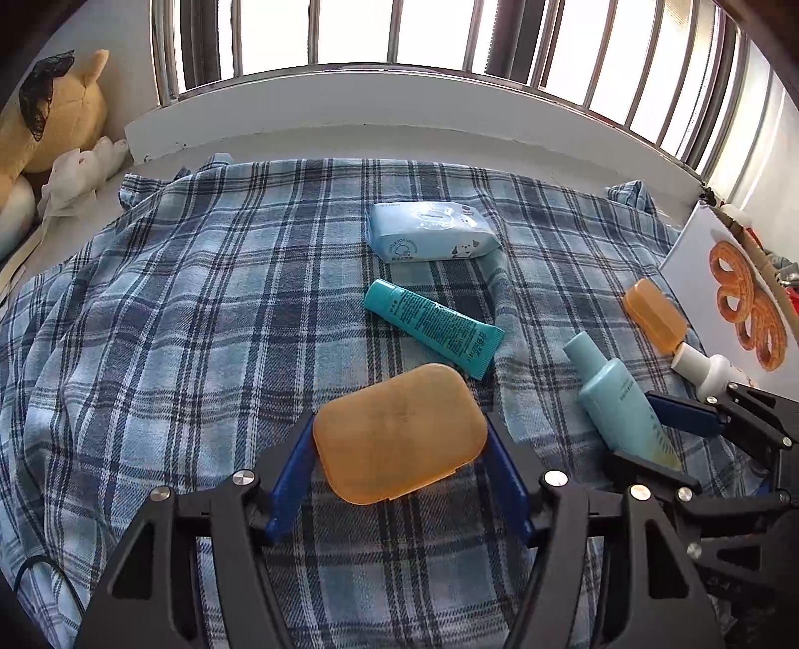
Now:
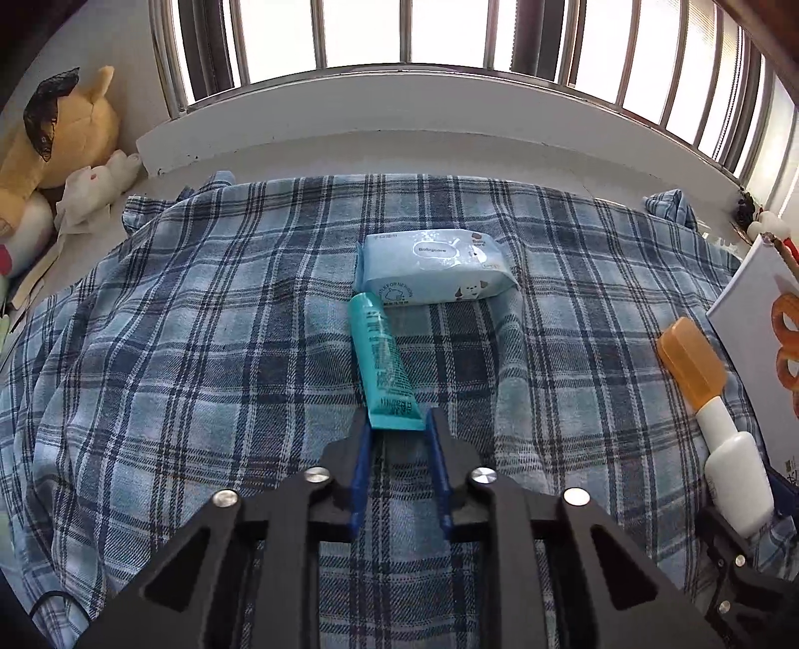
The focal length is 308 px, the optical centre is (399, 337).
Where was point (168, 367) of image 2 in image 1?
[179, 317]
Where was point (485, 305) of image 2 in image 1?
[475, 264]
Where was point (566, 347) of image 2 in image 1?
[545, 296]
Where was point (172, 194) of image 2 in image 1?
[167, 175]
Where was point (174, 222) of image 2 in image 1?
[178, 195]
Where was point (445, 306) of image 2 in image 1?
[443, 263]
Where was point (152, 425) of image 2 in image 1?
[165, 375]
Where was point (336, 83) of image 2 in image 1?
[325, 79]
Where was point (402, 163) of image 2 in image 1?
[387, 154]
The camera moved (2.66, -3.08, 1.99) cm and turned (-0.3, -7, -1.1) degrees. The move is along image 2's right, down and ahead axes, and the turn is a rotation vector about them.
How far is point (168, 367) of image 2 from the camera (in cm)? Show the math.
In image 1: (179, 317)
Lens distortion: too large to triangulate
Estimated depth ≈ 13.8 cm
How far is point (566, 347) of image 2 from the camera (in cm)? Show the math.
In image 1: (545, 296)
Lens distortion: too large to triangulate
Estimated depth ≈ 15.0 cm
